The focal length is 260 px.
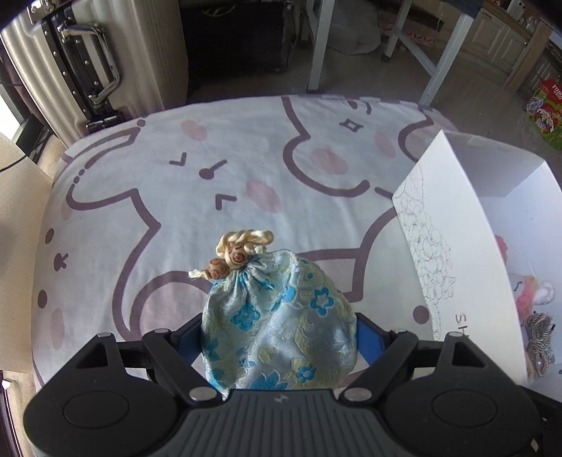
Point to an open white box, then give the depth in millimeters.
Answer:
[443,218], 198 millimeters

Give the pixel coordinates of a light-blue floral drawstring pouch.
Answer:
(276, 317)

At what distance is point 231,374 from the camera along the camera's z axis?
0.109 m

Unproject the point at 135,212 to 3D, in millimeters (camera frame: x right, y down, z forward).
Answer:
(-152, -41, 241)

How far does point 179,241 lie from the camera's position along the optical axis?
23.2cm

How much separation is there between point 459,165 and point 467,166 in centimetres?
9.8

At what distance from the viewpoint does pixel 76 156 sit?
0.890 ft

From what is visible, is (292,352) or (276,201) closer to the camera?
(292,352)

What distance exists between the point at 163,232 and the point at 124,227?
0.158ft

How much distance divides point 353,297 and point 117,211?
0.840ft

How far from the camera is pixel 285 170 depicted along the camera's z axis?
0.269 m

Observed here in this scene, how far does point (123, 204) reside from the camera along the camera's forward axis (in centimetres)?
24.3

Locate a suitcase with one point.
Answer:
(87, 63)

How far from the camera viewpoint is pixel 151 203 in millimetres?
246

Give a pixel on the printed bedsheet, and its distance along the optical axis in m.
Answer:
[210,197], 0.254 m

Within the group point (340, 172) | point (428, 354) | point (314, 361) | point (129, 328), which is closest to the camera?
point (428, 354)

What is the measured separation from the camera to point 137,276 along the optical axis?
21.5cm

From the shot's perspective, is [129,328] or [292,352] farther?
[129,328]

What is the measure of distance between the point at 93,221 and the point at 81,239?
24 mm

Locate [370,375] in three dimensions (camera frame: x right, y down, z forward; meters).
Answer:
(0.026, 0.036, 0.066)

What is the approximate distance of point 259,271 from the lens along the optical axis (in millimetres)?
120
